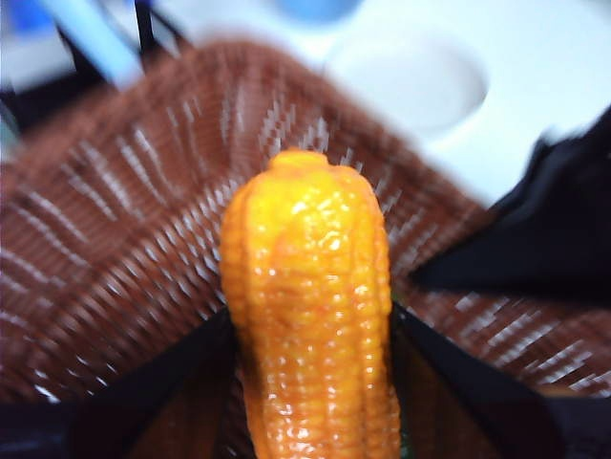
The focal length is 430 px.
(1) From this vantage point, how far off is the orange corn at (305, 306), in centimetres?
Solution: roughly 10.9 cm
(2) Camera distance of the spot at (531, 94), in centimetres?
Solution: roughly 54.4 cm
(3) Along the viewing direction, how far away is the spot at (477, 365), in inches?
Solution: roughly 3.6 in
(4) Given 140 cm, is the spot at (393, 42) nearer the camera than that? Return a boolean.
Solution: true
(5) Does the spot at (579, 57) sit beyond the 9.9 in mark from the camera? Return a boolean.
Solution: true
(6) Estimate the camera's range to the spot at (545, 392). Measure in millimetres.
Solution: roughly 226 mm
